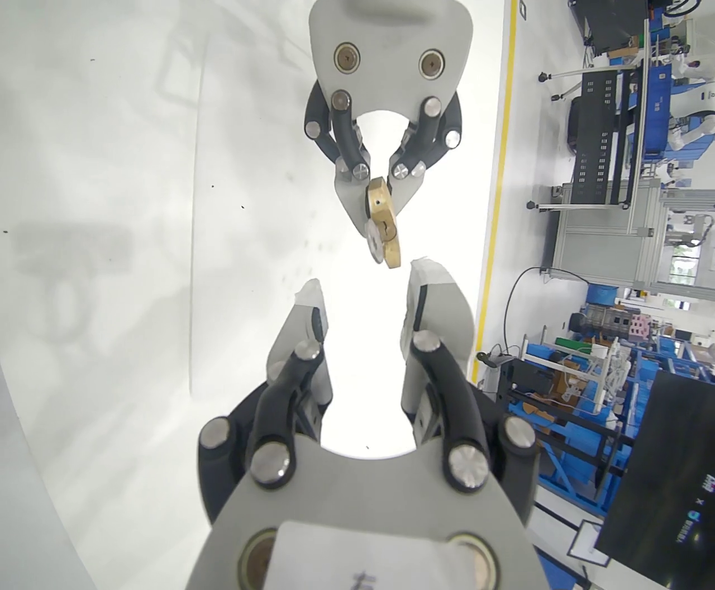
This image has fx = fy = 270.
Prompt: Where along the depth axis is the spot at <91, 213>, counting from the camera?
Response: I'd estimate 6.6 in.

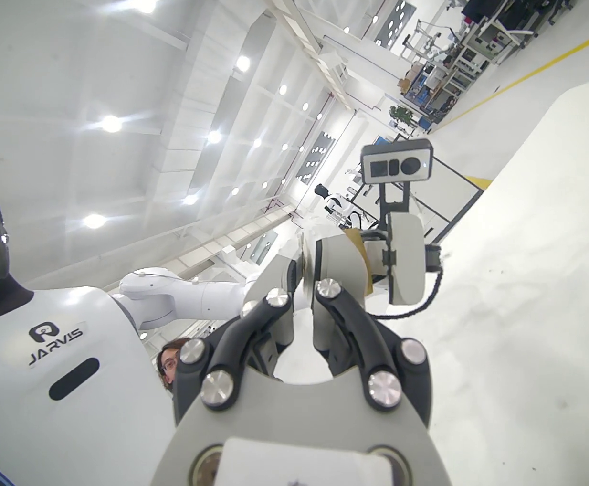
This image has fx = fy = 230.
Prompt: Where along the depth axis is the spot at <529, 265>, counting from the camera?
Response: I'd estimate 10.7 in.

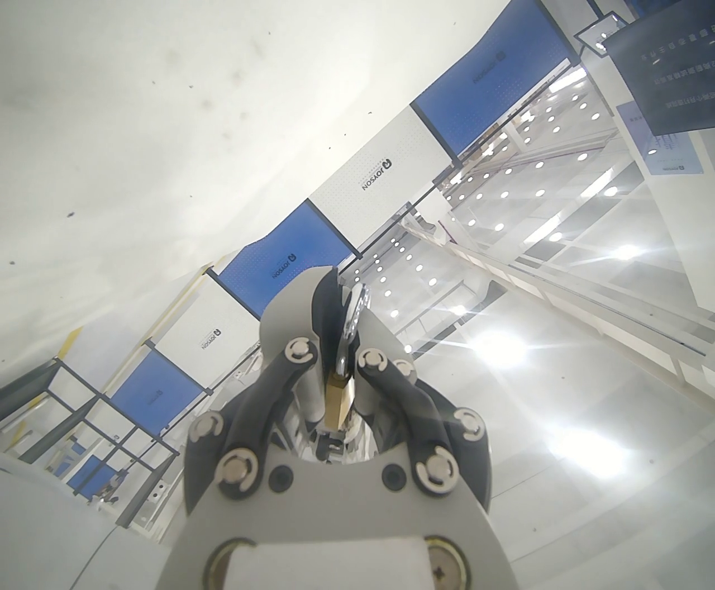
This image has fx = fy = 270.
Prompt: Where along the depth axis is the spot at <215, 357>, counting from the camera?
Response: I'd estimate 156.3 in.

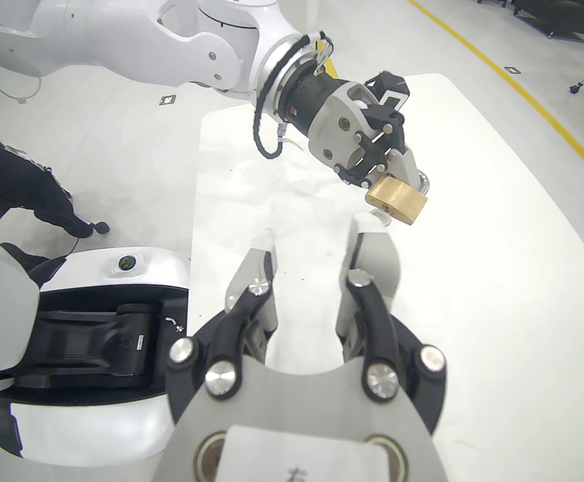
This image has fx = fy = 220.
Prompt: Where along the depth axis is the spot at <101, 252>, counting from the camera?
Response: I'd estimate 28.5 in.

